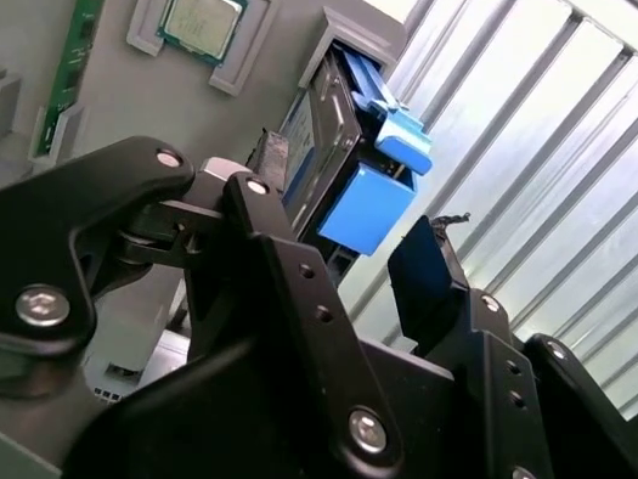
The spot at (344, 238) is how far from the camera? 15.2 cm
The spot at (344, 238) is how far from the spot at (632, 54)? 24.3 cm
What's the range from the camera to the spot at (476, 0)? 26.3 cm
